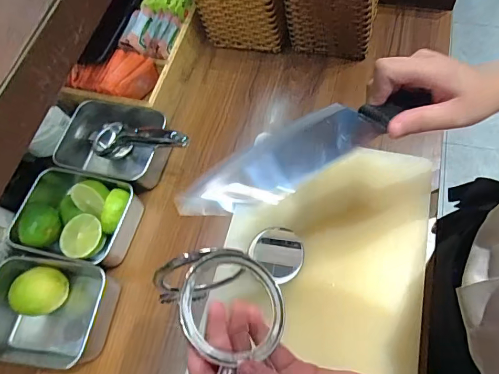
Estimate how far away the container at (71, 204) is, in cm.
50.1
